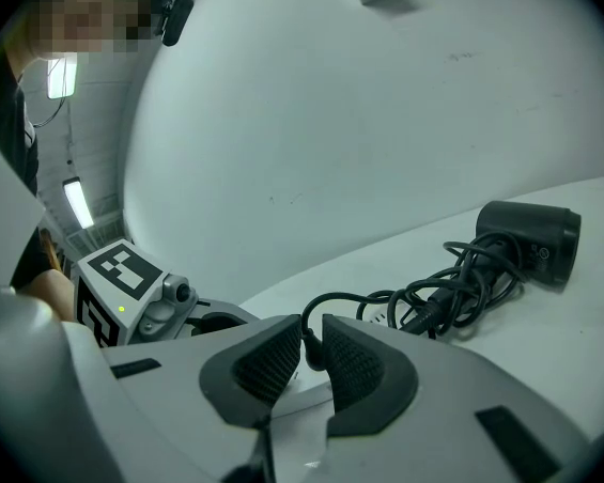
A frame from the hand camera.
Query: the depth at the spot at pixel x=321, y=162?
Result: approximately 14.2 in
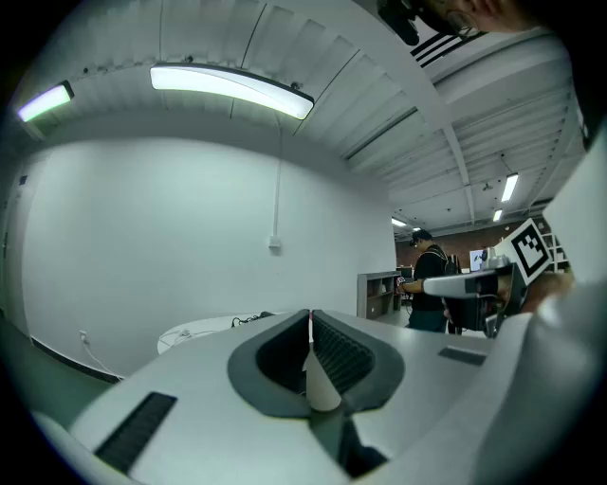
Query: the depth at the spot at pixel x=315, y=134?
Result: approximately 54.9 in
